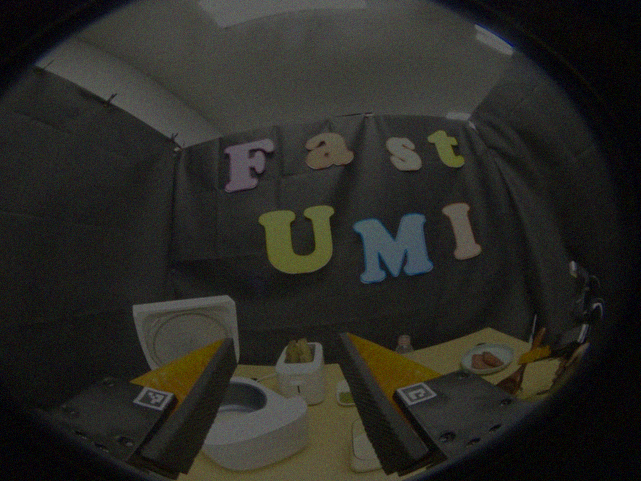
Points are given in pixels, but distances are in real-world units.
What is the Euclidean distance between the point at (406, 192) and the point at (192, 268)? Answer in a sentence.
The point at (406, 192) and the point at (192, 268) sit about 115 cm from each other.
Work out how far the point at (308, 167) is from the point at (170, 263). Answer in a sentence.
A straight line from the point at (308, 167) to the point at (170, 263) would be 94 cm long.
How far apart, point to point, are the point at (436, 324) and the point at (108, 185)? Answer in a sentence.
Going straight from the point at (436, 324) to the point at (108, 185) covers 164 cm.
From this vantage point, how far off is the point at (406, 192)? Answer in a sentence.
The z-distance from the camera to the point at (406, 192) is 100 cm.
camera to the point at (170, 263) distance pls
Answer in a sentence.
In camera coordinates, the point at (170, 263) has a depth of 102 cm.
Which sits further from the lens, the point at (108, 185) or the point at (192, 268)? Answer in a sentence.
Of the two, the point at (192, 268) and the point at (108, 185), the farther is the point at (192, 268).
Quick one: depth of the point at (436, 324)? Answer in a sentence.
The point at (436, 324) lies at roughly 86 cm from the camera.
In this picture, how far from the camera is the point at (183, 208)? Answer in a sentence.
Measured from the camera, the point at (183, 208) is 108 cm away.
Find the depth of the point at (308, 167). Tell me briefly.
The point at (308, 167) sits 106 cm from the camera.
